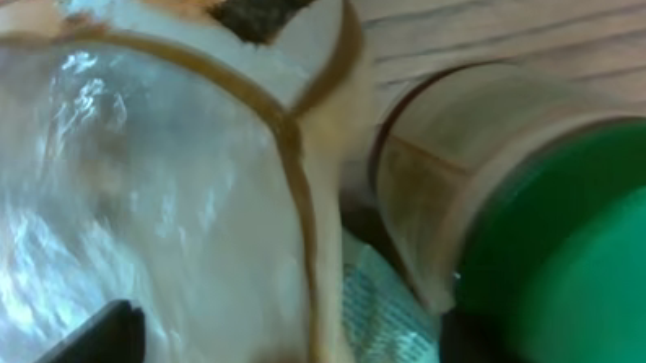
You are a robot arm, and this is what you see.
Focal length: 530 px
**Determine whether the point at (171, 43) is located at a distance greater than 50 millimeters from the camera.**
Yep.

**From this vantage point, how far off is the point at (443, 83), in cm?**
15.1 centimeters.

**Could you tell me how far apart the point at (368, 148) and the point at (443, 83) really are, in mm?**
29 millimeters.

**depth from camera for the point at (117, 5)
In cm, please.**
11.8 centimeters.

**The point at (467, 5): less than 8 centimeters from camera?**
Nope.

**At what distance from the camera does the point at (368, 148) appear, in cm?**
16.0 centimeters.

